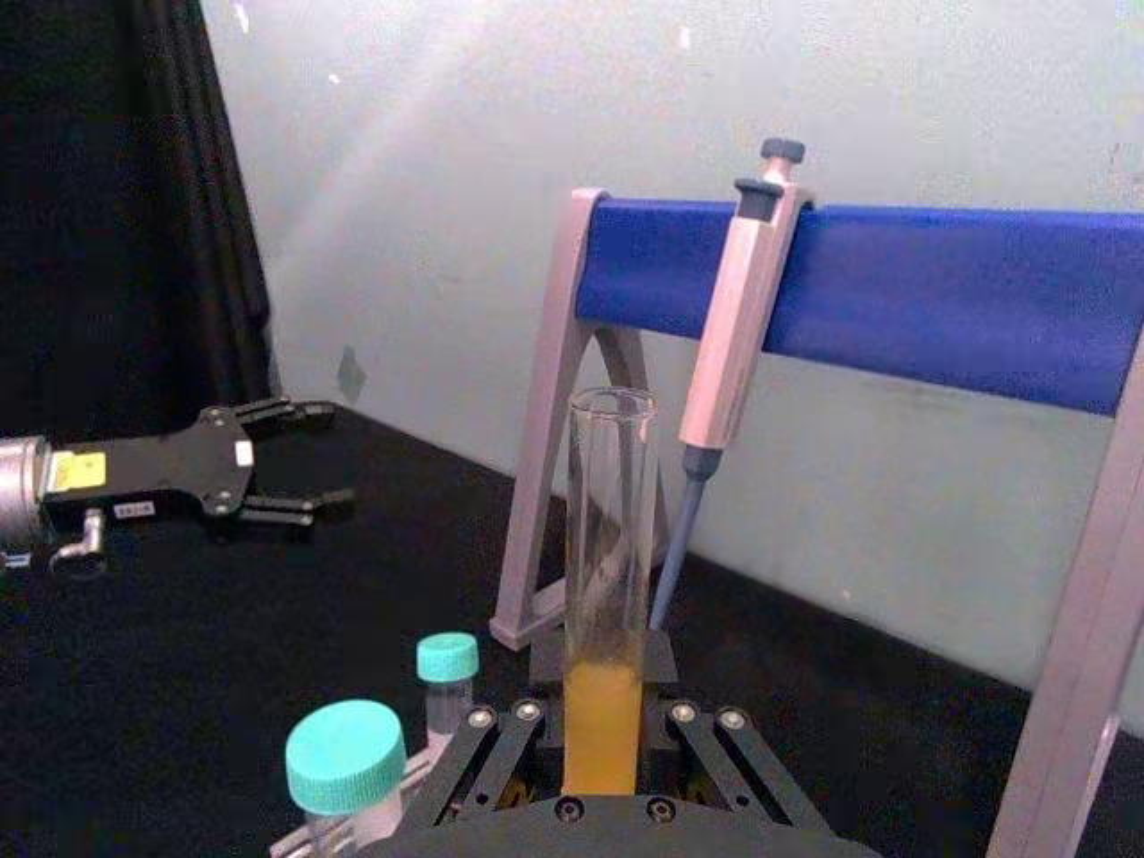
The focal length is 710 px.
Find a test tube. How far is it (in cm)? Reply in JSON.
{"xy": [347, 746], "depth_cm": 20.6}
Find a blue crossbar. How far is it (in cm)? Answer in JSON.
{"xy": [1019, 304], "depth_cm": 25.1}
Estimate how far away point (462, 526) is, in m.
0.588
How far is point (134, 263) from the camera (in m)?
0.876
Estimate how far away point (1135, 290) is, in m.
0.227
